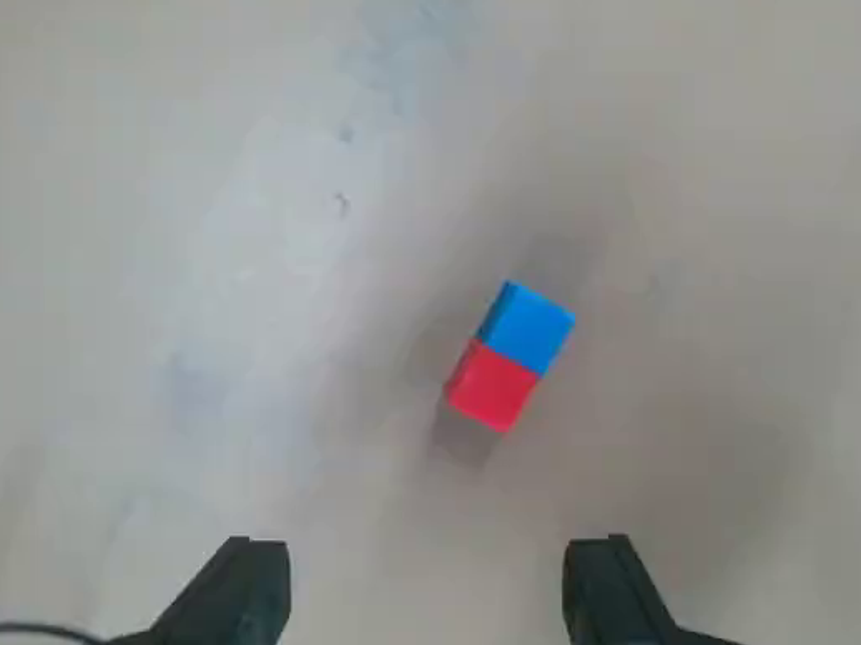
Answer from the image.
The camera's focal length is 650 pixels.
> How wide should I open the fingers to get around the red magnetic block seen at (489,388) (inches)? Number only.
1.5
> Is the blue magnetic block seen at (526,326)'s width under 2.1 in? Answer yes or no.
Yes.
> I want to know how far the blue magnetic block seen at (526,326) is from the camera. (in inches) Number only.
12.5
